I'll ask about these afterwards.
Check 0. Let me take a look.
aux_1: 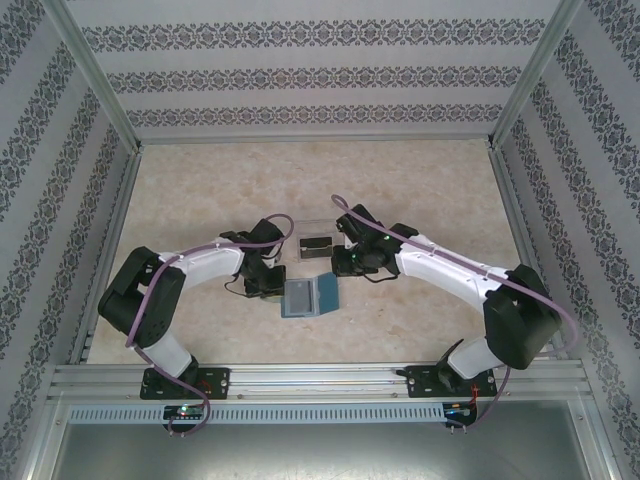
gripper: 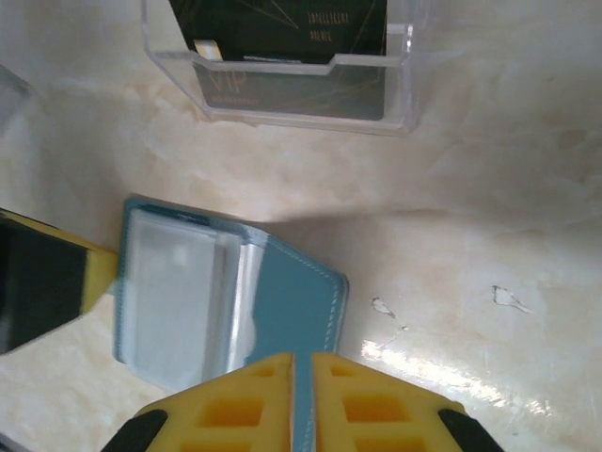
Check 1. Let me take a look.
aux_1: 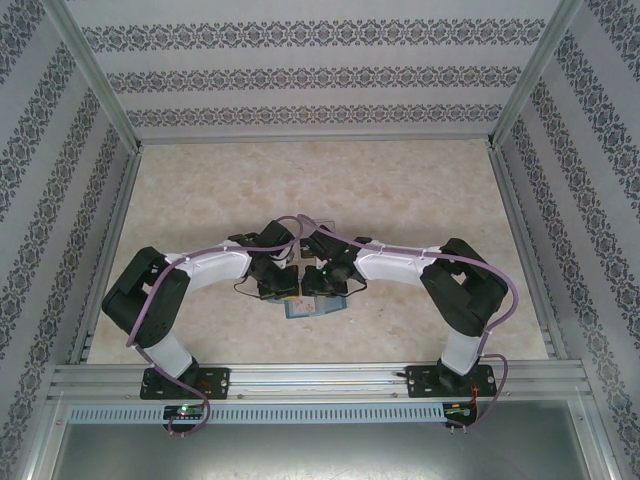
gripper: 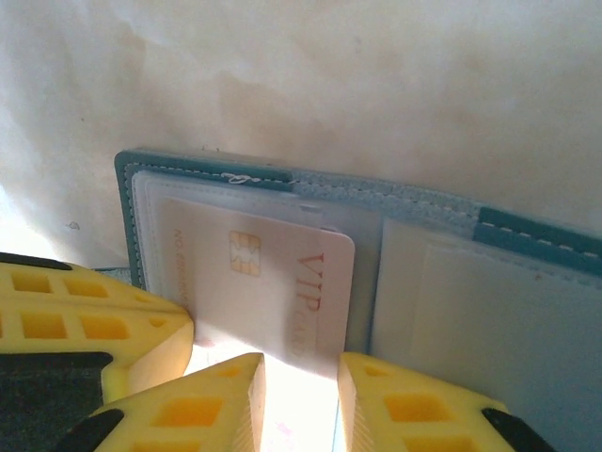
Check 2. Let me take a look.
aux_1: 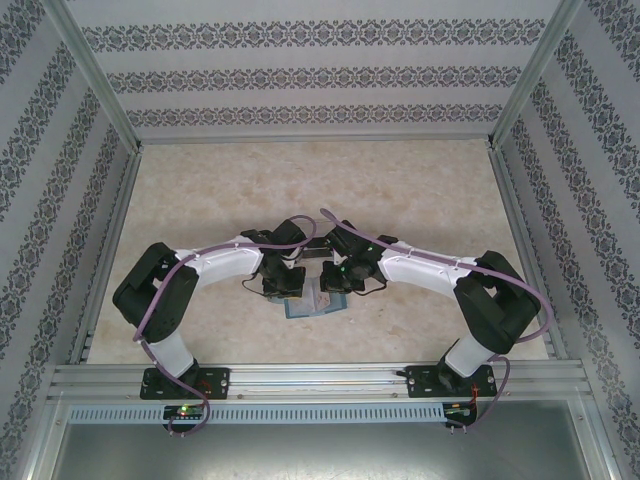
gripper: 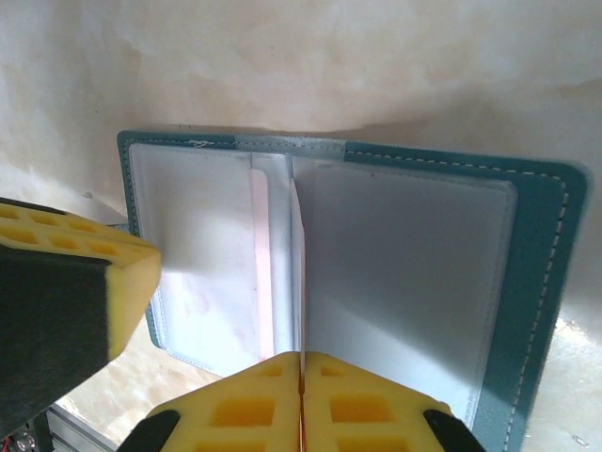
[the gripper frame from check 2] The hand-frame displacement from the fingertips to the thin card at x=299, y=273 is 0.001m to the left, 0.004m up and 0.039m forward.
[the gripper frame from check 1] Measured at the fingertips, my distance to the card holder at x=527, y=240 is 0.059m.
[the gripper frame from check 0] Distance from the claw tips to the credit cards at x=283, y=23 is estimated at 0.113m.
